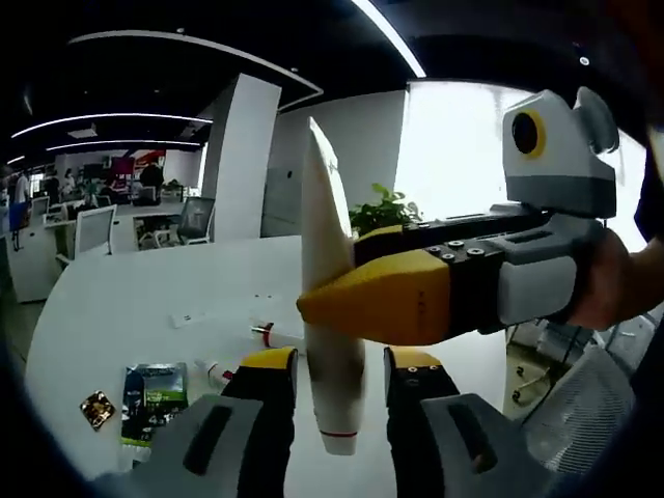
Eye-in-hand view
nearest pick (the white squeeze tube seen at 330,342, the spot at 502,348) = white squeeze tube seen at 330,342
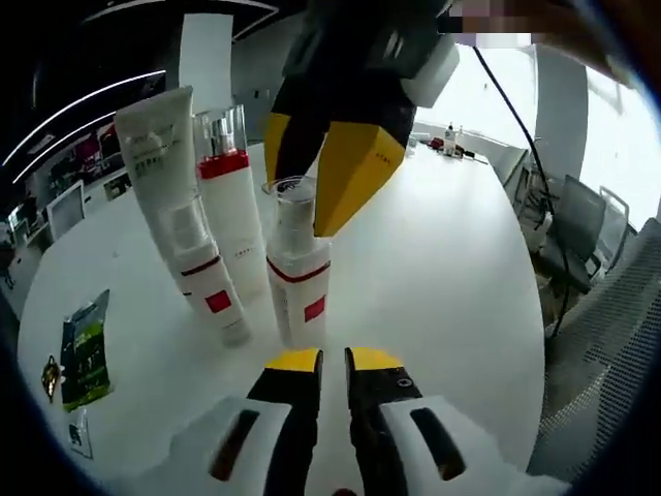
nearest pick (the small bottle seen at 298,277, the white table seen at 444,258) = small bottle
